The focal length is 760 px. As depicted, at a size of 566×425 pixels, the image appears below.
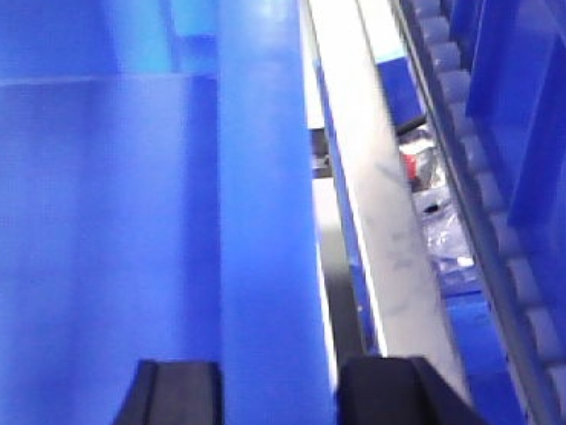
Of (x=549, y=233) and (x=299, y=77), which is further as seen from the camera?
(x=549, y=233)

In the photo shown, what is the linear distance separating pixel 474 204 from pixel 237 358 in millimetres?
395

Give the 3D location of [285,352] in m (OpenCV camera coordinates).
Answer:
(0.000, 0.020, 0.110)

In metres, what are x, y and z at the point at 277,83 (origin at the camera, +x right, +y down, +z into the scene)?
(-0.001, -0.024, 0.140)

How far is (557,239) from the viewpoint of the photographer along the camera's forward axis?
377 millimetres

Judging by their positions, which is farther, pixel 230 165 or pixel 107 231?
pixel 107 231

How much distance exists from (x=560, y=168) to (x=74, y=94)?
222 millimetres

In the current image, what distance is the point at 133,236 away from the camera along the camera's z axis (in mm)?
295

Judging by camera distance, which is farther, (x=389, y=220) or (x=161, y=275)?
(x=389, y=220)

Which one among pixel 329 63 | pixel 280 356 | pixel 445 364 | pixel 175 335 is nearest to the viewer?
pixel 280 356

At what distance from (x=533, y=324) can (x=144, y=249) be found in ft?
0.719

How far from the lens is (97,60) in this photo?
0.294 metres

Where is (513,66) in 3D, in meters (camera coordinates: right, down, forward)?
(0.125, -0.079, 0.413)

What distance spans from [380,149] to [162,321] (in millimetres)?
228

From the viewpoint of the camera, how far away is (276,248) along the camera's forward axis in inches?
4.67

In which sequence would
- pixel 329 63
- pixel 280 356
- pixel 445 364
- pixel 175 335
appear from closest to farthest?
pixel 280 356 → pixel 175 335 → pixel 445 364 → pixel 329 63

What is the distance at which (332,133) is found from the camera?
48.1cm

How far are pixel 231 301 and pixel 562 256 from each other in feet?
0.995

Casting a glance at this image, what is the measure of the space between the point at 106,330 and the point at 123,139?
0.251ft

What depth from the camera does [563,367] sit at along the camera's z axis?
0.385 m

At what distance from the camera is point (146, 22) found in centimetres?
28.4

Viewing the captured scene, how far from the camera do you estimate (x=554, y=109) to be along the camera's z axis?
0.347 meters

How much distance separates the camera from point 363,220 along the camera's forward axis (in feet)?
1.412
